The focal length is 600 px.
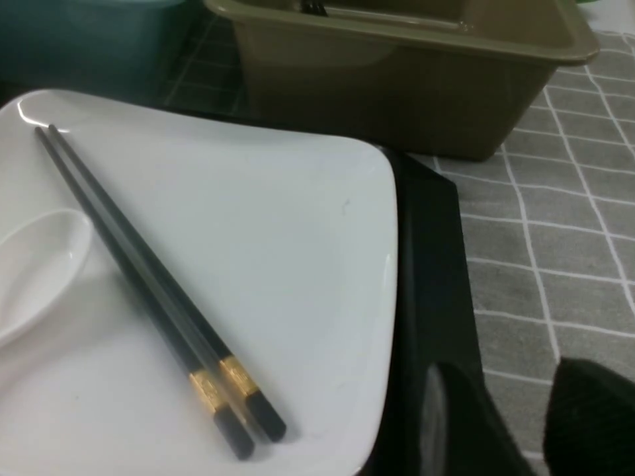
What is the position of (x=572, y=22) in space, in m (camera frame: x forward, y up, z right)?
(0.374, 0.131, 0.154)

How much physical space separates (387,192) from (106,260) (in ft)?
0.507

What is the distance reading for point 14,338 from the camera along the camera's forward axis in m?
0.257

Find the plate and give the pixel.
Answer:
(289, 218)

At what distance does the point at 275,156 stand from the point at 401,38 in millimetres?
100

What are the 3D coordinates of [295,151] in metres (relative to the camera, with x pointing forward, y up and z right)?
(0.371, 0.053, -0.014)

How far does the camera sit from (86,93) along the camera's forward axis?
39.4 cm

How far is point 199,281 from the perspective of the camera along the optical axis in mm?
296

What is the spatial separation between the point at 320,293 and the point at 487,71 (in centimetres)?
15.9

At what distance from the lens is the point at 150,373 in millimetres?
253

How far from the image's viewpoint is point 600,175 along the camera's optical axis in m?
0.416

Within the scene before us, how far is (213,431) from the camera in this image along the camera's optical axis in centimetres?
23.6

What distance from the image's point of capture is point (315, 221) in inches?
13.21

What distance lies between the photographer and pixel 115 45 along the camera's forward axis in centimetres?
36.6

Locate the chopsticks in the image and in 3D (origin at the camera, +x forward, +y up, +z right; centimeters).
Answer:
(143, 277), at (29.3, -1.9, -8.6)

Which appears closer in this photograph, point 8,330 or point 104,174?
point 8,330

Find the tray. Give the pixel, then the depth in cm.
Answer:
(429, 264), 28.9 cm

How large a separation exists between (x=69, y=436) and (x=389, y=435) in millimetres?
125

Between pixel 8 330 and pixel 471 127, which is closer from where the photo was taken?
pixel 8 330

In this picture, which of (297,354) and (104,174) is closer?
(297,354)
